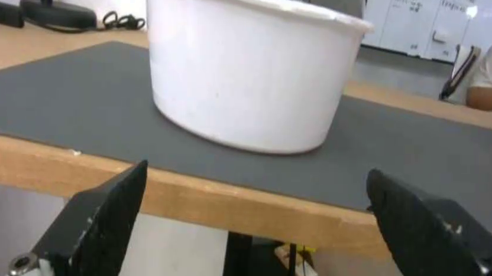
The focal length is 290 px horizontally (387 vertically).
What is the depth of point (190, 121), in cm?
25.2
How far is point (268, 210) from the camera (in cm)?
20.3
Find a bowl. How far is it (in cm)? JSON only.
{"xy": [251, 71], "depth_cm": 22.2}
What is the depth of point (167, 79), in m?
0.251
